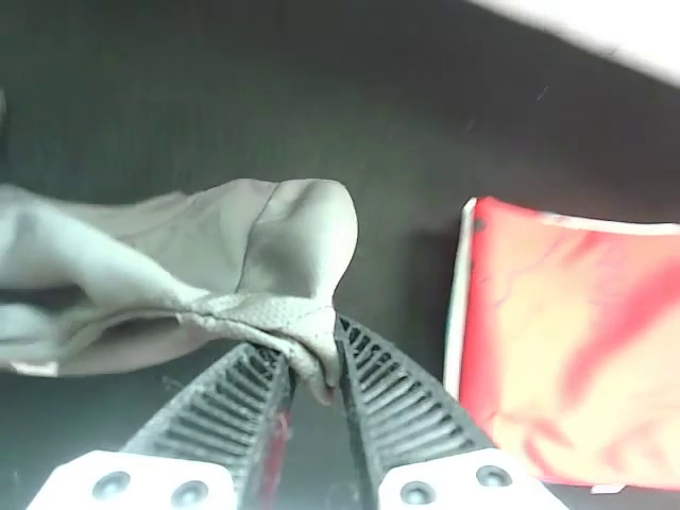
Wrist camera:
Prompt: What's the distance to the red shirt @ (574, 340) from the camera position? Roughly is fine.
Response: 26 centimetres

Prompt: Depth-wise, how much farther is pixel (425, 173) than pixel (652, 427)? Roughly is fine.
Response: 8 centimetres

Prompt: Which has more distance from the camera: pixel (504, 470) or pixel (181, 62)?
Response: Pixel (181, 62)

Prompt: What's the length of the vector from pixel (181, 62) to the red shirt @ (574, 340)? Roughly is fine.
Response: 29 centimetres

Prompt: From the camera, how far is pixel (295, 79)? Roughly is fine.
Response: 32 centimetres

